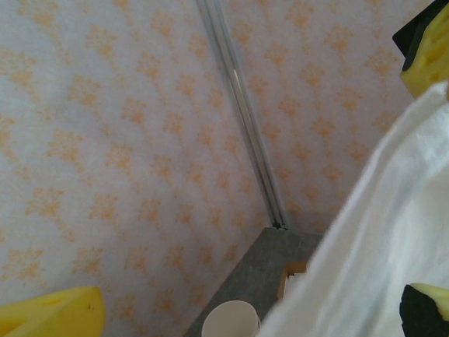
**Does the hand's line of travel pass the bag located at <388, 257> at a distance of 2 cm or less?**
Nope.

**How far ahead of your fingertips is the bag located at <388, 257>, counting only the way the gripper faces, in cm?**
0.7 cm.

